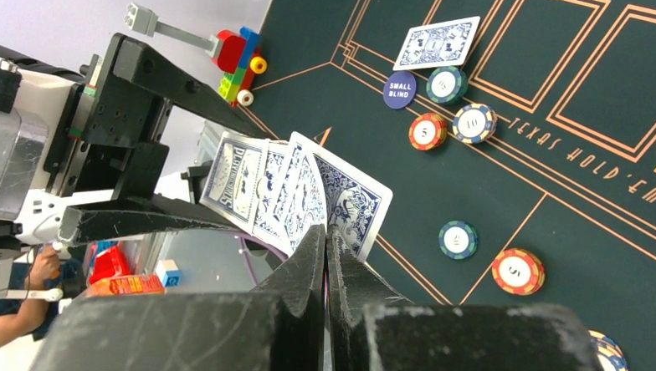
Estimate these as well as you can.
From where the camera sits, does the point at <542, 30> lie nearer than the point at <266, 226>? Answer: No.
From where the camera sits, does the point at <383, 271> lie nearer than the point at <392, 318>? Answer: No.
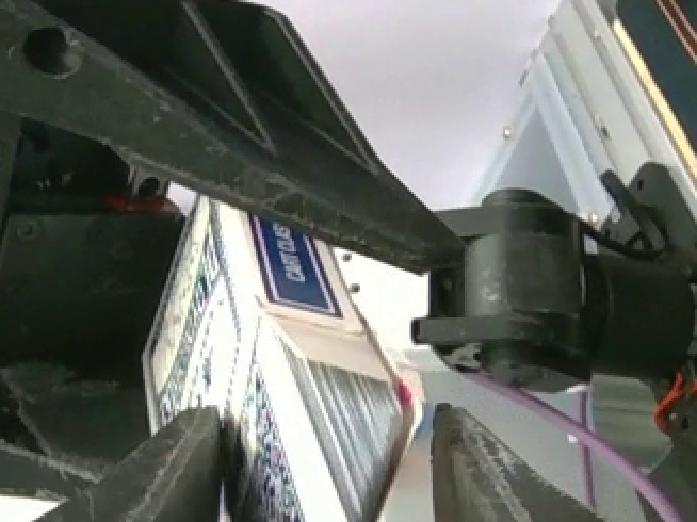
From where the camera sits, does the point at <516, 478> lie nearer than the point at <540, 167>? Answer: Yes.
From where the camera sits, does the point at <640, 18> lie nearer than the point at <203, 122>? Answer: No.
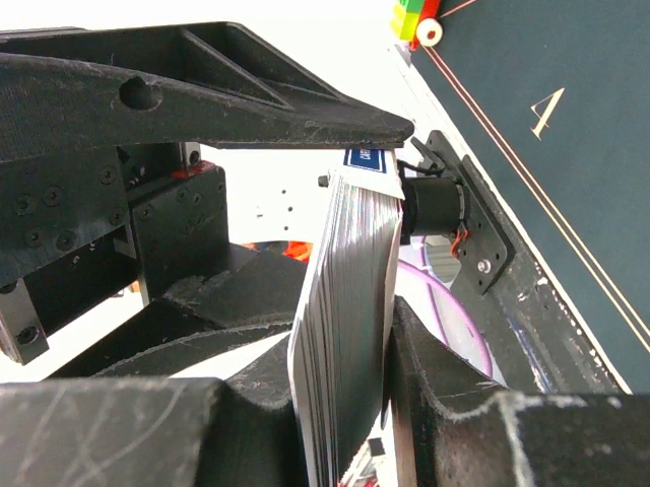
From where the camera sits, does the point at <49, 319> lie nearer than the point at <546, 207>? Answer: Yes.
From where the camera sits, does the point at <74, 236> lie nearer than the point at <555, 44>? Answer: Yes.
